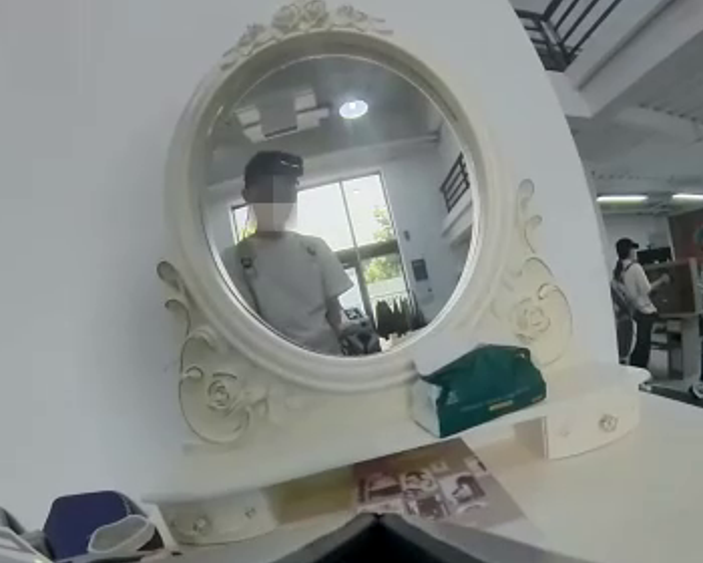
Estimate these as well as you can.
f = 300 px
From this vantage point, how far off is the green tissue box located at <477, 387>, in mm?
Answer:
Around 300 millimetres.
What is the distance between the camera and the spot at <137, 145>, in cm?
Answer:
Around 49.7 centimetres.
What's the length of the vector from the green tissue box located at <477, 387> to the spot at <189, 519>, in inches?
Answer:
Around 16.0 inches.
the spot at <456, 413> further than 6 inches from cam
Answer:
Yep.
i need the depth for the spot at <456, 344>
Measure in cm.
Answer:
Around 34.5 centimetres.
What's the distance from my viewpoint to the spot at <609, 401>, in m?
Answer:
Around 0.290 metres.
